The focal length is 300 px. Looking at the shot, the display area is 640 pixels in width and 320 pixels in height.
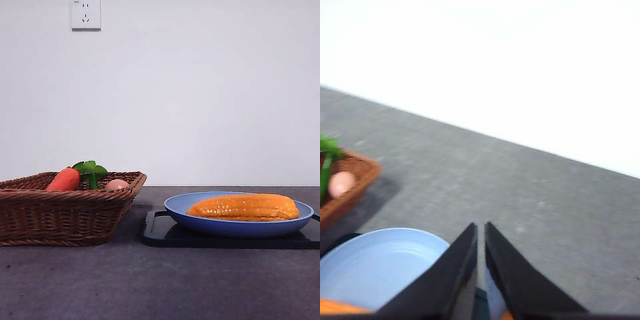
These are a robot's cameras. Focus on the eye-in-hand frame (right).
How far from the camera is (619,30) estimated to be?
56.3 cm

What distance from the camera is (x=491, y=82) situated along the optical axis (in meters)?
0.719

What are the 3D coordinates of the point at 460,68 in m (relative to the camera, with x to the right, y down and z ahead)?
(-0.046, -0.223, 0.734)

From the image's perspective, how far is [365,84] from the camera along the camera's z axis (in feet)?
2.896

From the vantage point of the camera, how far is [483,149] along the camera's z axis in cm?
73.3

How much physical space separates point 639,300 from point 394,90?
0.746 metres

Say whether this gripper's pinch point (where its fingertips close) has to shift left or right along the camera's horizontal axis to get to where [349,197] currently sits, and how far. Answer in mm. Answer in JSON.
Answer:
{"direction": "left", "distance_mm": 199}

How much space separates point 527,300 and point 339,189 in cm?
48.2

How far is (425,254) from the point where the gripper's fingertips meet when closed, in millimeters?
338

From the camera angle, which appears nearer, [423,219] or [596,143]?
[423,219]

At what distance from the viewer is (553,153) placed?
2.442 ft

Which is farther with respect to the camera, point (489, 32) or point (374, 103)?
point (374, 103)

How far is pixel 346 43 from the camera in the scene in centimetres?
83.5

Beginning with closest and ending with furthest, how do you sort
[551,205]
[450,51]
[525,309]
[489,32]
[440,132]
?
[525,309]
[551,205]
[489,32]
[450,51]
[440,132]

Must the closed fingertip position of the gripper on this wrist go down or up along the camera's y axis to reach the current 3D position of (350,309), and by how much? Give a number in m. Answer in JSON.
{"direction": "down", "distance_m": 0.135}

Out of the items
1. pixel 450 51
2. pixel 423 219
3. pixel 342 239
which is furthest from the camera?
pixel 450 51

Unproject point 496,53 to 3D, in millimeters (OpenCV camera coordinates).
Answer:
(37, -240, 679)

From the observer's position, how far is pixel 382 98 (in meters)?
0.883

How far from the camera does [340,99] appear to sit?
34.95 inches

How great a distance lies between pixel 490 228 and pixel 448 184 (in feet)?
1.620

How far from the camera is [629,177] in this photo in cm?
69.1

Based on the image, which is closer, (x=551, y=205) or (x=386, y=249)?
(x=386, y=249)

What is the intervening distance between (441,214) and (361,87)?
0.559 metres

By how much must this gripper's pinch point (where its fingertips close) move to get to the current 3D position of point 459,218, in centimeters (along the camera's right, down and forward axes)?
(-3.6, 7.3, 39.8)

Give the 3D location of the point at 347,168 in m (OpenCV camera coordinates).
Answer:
(-0.238, 0.015, 0.542)

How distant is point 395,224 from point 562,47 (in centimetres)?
47.3

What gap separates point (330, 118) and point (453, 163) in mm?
363
